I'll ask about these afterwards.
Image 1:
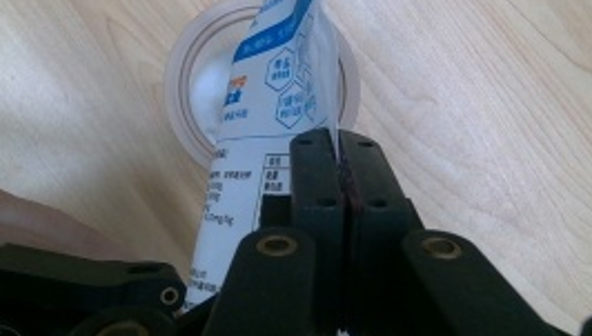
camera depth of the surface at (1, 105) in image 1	270 mm
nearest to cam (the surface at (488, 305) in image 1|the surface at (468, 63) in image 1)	the surface at (488, 305) in image 1
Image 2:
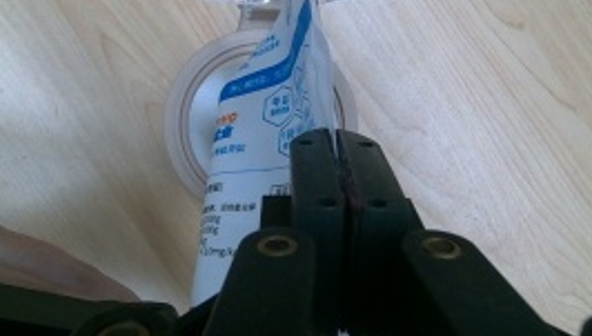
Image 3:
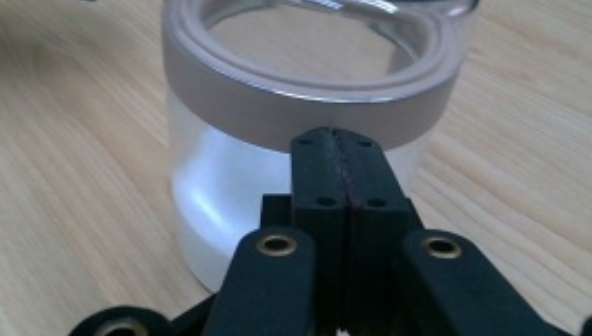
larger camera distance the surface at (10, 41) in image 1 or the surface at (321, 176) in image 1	the surface at (10, 41) in image 1
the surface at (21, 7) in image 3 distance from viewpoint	283 mm
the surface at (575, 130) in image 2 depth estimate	320 mm
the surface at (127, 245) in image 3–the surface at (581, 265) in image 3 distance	178 mm
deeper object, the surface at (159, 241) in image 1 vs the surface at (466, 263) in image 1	the surface at (159, 241) in image 1
